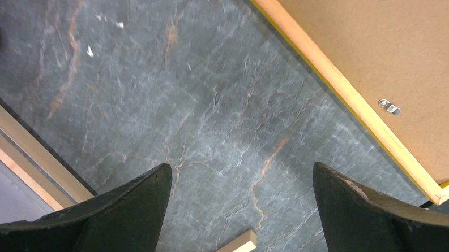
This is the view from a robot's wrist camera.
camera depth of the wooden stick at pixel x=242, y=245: 0.293 meters
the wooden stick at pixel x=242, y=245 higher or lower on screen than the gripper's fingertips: lower
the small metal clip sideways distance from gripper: 0.156 meters right
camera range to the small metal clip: 0.253 meters
